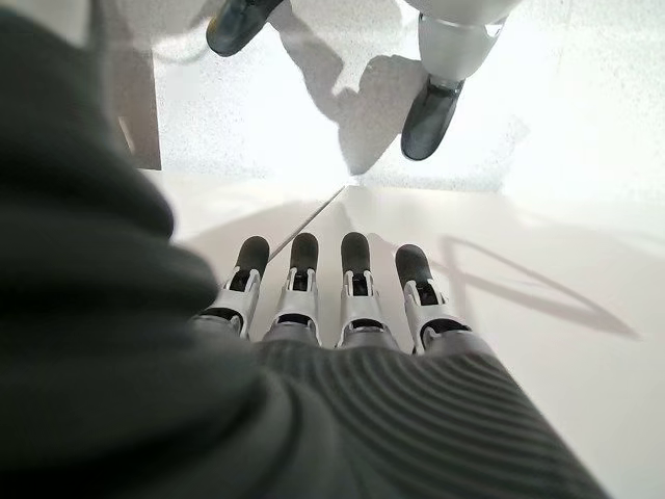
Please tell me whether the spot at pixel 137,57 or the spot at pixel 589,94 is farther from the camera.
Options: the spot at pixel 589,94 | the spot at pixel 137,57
the spot at pixel 137,57
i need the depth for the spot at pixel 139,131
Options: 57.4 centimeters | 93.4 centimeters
57.4 centimeters
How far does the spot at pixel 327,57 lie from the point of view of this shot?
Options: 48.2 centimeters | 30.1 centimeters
48.2 centimeters
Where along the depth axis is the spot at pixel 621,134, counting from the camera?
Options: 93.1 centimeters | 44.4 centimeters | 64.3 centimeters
44.4 centimeters
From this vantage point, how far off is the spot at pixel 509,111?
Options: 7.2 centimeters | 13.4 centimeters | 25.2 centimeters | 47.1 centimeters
47.1 centimeters
